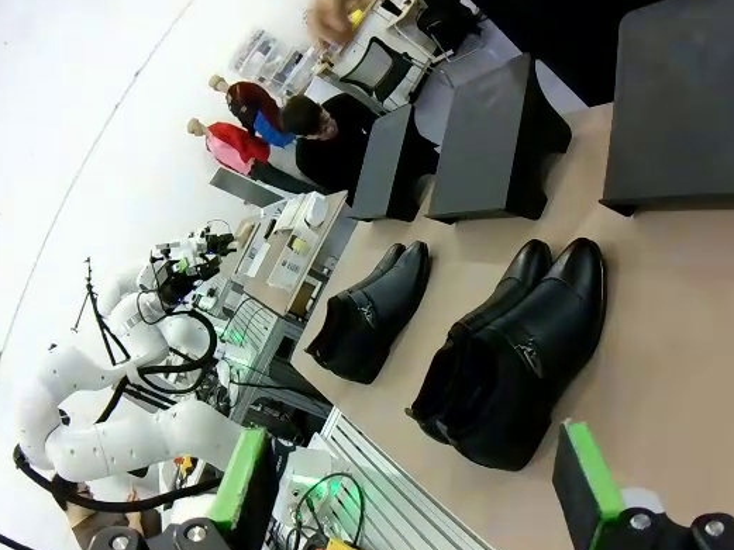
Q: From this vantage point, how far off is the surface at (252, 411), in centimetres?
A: 247.6 centimetres
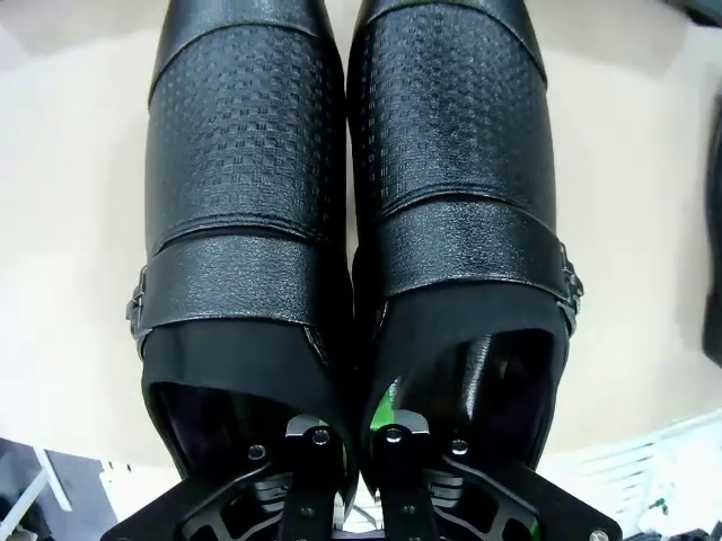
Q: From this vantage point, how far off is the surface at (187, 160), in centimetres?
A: 10.4 centimetres
